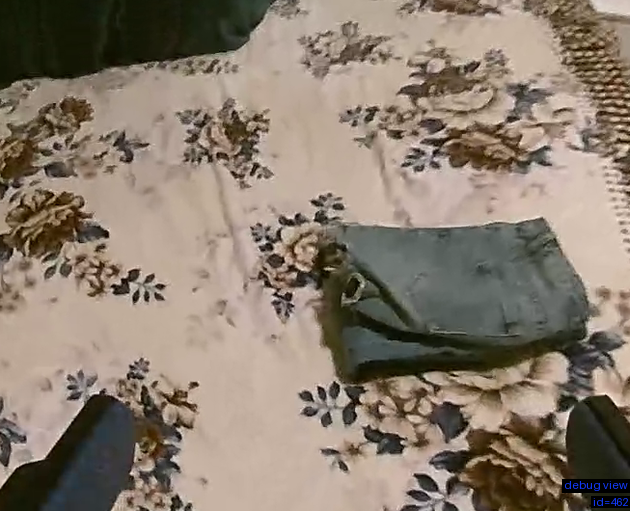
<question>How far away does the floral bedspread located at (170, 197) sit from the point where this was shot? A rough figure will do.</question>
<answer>about 97 cm</answer>
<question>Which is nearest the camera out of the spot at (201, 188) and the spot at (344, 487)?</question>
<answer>the spot at (344, 487)</answer>
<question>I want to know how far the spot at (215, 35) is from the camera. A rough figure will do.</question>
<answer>about 125 cm</answer>
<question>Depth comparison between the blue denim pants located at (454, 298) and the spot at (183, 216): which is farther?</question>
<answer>the spot at (183, 216)</answer>
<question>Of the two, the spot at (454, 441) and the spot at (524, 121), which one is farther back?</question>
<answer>the spot at (524, 121)</answer>
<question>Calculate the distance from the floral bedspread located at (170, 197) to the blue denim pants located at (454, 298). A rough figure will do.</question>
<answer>about 51 cm</answer>
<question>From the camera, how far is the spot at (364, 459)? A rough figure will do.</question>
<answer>about 67 cm</answer>
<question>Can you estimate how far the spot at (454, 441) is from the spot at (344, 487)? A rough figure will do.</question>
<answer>about 14 cm</answer>
